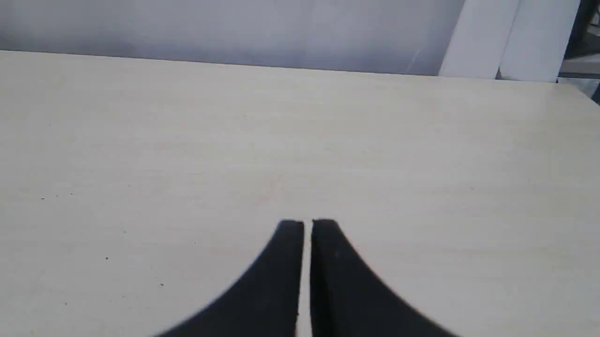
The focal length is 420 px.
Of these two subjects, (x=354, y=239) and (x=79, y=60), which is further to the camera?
(x=79, y=60)

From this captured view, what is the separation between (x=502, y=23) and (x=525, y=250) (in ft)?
1.38

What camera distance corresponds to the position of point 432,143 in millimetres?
510

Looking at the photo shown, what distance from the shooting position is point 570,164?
1.639 feet

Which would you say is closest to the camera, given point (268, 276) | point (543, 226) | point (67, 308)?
point (268, 276)

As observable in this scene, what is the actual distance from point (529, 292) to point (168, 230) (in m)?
0.29

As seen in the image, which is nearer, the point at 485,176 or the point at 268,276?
the point at 268,276

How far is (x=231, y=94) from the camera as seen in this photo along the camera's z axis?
573 millimetres

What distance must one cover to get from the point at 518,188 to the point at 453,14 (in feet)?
1.11

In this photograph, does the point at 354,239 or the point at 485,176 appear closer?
the point at 354,239

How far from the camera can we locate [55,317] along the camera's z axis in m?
0.28

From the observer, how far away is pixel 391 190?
1.394ft

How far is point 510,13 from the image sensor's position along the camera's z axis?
645mm

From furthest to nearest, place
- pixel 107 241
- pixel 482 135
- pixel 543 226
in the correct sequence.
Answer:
pixel 482 135
pixel 543 226
pixel 107 241

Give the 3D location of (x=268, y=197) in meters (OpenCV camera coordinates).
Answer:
(-0.030, 0.037, 0.400)

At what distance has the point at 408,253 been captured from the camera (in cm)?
35.5

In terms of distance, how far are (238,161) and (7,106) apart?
29.1 cm

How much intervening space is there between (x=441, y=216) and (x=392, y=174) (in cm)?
7.3

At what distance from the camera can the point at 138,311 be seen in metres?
0.29

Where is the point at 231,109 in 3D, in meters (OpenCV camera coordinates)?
(-0.089, -0.064, 0.540)

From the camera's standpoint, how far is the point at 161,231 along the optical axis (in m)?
0.35

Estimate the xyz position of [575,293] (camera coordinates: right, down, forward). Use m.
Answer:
(0.219, 0.108, 0.334)

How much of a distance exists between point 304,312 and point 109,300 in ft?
0.45
